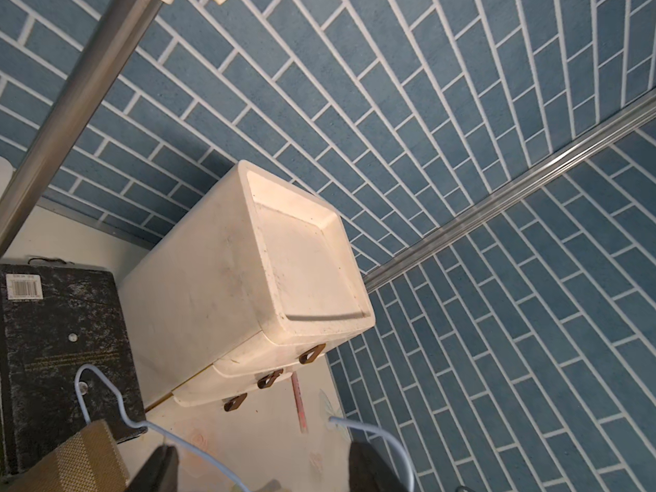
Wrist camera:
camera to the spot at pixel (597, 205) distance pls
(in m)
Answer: Close to 0.765 meters.
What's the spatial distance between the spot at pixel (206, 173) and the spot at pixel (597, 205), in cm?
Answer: Straight line: 72.7 centimeters.
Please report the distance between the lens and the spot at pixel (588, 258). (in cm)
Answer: It's about 74.6 centimeters away.
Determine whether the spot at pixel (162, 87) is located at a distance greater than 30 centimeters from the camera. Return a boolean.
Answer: true
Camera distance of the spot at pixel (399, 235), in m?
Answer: It's about 0.871 meters away.
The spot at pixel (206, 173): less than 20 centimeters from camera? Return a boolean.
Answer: false
